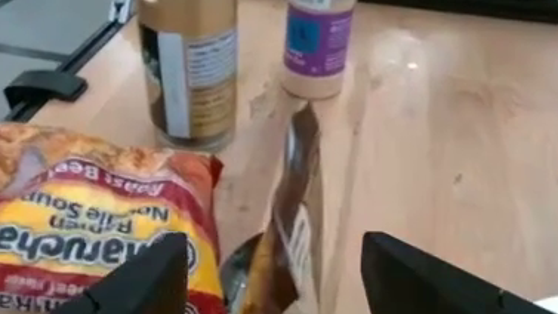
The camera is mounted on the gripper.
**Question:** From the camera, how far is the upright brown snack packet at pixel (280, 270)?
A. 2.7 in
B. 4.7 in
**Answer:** B

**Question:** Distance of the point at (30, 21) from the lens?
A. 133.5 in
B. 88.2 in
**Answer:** B

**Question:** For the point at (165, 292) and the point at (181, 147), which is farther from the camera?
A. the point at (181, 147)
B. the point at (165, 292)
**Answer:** A

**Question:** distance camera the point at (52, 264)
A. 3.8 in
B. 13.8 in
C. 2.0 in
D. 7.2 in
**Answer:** D

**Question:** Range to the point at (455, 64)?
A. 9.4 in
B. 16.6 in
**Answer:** B

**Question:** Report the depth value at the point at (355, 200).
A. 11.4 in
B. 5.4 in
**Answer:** A

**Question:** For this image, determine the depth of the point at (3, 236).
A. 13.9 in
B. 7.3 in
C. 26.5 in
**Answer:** B

